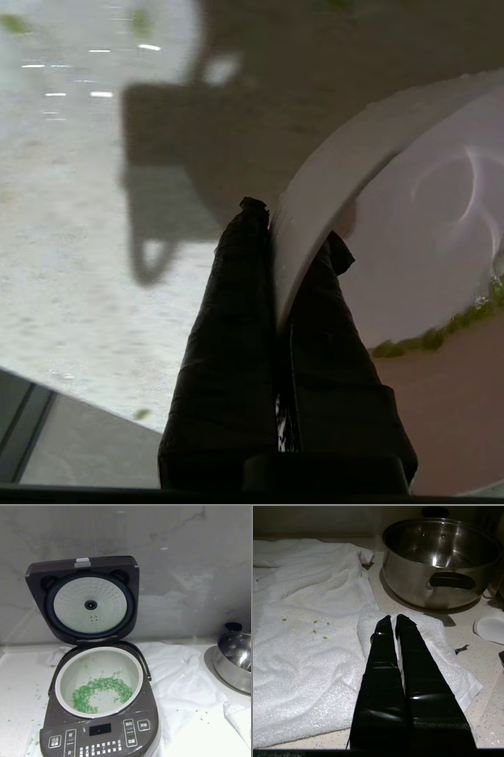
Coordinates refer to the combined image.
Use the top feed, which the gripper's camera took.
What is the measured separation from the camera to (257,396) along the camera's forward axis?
0.08 metres

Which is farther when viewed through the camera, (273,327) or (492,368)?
(492,368)

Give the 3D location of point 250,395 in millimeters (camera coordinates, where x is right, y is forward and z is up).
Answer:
(0, 77, -24)

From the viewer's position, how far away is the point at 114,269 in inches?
7.50

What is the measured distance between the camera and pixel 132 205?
0.18 m

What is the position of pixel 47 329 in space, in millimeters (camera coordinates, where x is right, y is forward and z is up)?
(-94, 202, -36)

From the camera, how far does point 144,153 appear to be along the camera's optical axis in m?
0.17

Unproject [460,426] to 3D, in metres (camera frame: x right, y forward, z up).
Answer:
(0.075, 0.167, -0.063)

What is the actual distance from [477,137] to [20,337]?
0.20 metres

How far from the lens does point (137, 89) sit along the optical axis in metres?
0.16

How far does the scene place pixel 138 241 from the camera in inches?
7.31

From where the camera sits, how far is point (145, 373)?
0.22 meters

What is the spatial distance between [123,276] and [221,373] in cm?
12.3

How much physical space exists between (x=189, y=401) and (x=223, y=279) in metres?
0.03

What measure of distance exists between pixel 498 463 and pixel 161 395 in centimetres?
14.4

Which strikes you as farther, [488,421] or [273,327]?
[488,421]

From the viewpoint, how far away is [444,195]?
0.532ft

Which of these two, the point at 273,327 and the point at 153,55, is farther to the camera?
the point at 153,55

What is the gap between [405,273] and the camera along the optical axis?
17.3 centimetres

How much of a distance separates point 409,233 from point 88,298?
135 millimetres

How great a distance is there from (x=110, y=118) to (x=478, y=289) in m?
0.15
